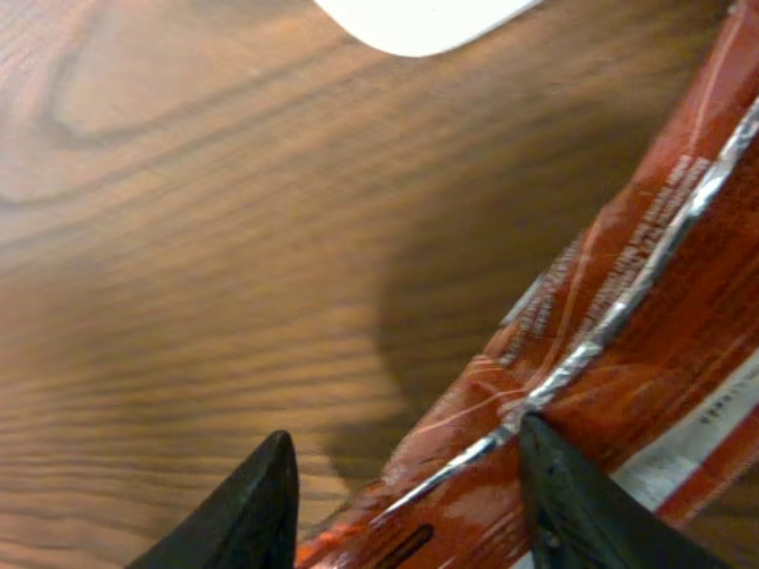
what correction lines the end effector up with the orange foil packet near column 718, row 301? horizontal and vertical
Right: 5.1 centimeters / up: 3.5 centimeters
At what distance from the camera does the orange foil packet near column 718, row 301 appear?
Approximately 8.1 centimeters
